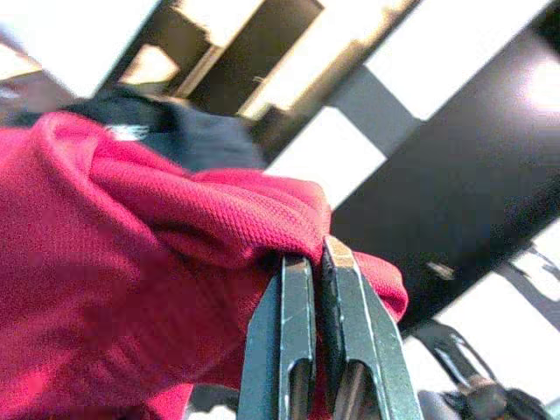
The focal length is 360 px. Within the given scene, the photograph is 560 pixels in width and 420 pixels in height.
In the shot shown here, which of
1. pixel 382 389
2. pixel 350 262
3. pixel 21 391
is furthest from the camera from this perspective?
pixel 21 391

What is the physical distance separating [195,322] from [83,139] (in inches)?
2.42

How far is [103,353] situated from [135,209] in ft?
0.17

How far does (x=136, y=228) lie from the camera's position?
0.09 meters

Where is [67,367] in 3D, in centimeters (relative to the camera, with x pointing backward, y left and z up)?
(-11.4, 6.9, -5.1)

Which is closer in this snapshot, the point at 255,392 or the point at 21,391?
the point at 255,392

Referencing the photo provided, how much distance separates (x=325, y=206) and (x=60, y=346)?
0.309ft

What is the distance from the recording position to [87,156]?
0.10m

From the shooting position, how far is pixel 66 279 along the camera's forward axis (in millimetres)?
100

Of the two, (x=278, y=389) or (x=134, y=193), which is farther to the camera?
(x=134, y=193)

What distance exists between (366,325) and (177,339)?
0.207ft

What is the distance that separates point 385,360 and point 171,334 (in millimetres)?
68

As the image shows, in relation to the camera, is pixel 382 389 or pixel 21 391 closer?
pixel 382 389

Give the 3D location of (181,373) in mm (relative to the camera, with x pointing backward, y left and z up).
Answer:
(-114, 32, -53)

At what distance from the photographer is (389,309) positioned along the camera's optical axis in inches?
4.45

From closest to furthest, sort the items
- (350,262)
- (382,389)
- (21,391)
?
(382,389)
(350,262)
(21,391)

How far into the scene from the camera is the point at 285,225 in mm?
88

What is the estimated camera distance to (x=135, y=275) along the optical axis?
0.10m

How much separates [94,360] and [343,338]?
87 millimetres

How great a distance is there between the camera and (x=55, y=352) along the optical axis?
11.2 cm

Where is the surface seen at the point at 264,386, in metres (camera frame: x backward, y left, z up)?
(-0.065, 0.003, -0.032)

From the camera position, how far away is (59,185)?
0.09 m

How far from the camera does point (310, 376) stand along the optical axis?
68 mm
